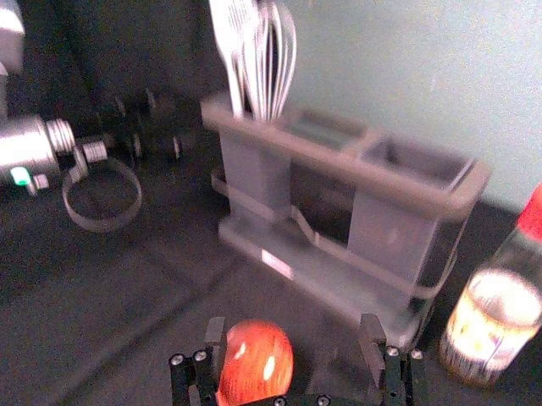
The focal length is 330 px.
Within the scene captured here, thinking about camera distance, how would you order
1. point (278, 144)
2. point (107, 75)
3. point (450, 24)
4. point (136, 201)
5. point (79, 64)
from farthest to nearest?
point (107, 75) > point (79, 64) > point (450, 24) > point (136, 201) > point (278, 144)

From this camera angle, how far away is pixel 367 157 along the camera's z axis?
238 millimetres

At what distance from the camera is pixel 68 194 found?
487 millimetres

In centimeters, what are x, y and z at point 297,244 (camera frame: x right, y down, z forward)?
(3.1, 4.7, 38.2)

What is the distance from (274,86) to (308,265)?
0.610 feet

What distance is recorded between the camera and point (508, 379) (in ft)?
0.88

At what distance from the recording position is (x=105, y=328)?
31.5 cm

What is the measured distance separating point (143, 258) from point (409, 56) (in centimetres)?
65.8

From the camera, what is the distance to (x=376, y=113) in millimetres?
811

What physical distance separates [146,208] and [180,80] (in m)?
0.53

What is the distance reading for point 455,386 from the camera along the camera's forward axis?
0.26 m

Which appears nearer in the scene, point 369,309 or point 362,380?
point 362,380

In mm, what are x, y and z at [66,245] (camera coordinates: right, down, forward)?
(-250, 51, 404)

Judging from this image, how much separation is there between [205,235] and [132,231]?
9.5 cm

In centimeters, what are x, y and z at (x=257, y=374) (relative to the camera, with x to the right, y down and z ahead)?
(-1.0, 12.7, 24.7)

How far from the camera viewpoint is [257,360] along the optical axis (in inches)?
9.94

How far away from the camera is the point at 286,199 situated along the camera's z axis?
35.8cm

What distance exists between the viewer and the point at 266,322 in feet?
1.03

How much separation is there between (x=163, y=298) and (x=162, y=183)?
0.21m

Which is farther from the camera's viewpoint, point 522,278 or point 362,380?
point 362,380

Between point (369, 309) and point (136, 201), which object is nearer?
point (369, 309)

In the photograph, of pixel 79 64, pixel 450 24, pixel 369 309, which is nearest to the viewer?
pixel 369 309

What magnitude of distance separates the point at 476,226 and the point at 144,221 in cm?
41.8
